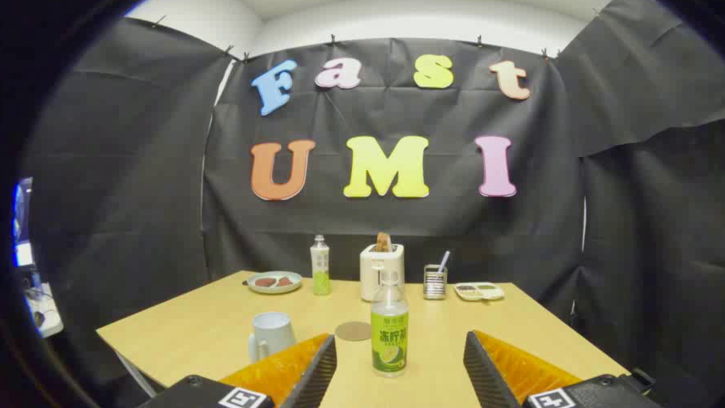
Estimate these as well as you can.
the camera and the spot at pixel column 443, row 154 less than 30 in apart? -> No.
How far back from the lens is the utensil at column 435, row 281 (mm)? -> ~741 mm.
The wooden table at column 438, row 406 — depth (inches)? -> ~9.4 in.
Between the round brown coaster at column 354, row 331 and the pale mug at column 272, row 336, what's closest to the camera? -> The pale mug.
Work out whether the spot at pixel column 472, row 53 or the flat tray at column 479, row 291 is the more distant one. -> The spot at pixel column 472, row 53.
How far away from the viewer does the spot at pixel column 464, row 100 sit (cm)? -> ~105.1 cm.
